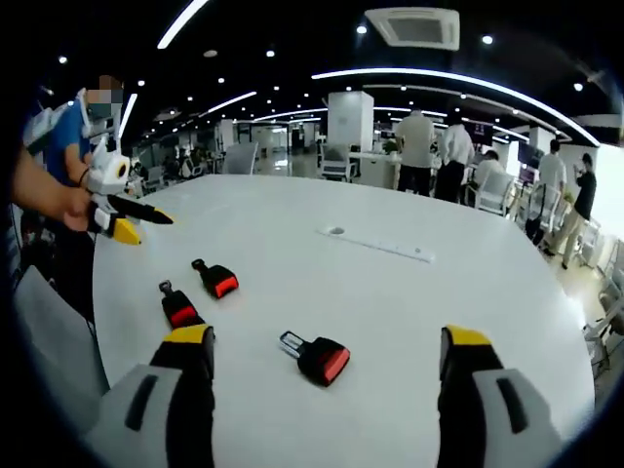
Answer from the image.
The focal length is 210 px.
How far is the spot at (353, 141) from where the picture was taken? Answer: Looks like 4860 mm.
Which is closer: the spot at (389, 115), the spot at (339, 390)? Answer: Looks like the spot at (339, 390).
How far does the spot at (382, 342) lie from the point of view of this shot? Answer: 243 mm, roughly.
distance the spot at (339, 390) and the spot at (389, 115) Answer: About 6754 mm apart.
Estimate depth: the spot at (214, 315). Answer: Roughly 280 mm.
